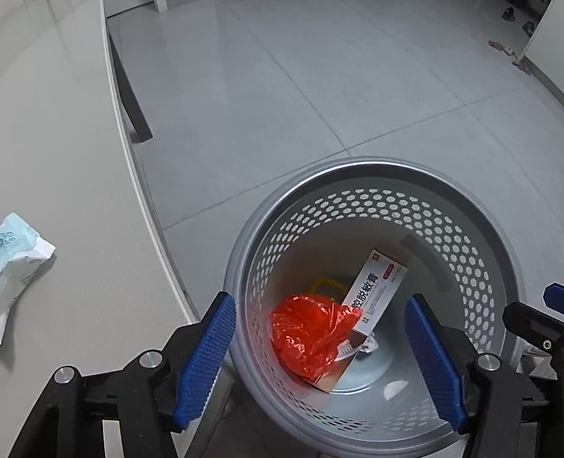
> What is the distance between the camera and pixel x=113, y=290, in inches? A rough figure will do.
About 8 inches
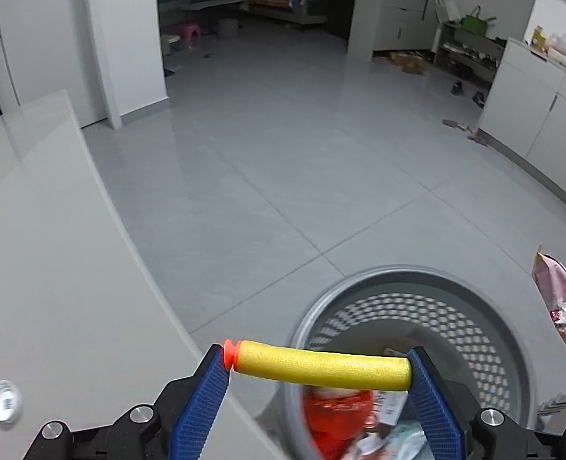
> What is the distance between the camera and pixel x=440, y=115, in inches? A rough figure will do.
About 89 inches
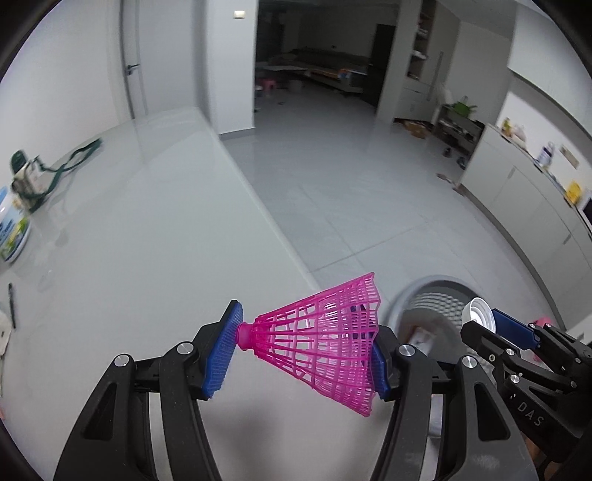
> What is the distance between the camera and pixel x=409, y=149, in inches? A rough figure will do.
About 92 inches
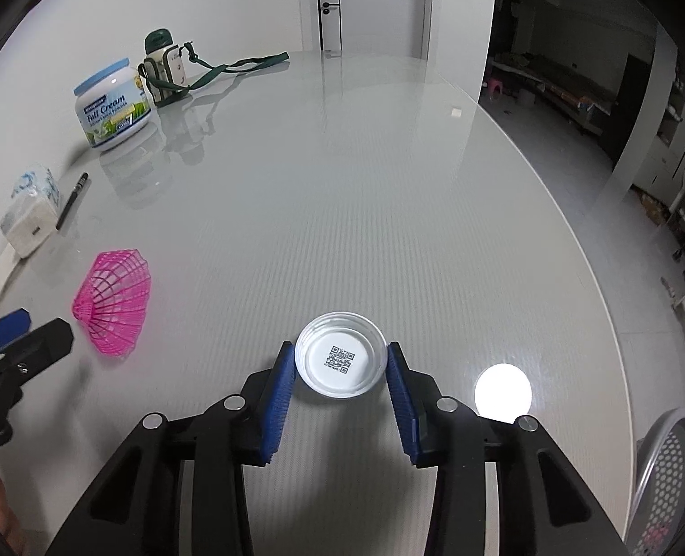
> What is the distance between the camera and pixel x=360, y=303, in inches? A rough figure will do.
About 6 inches
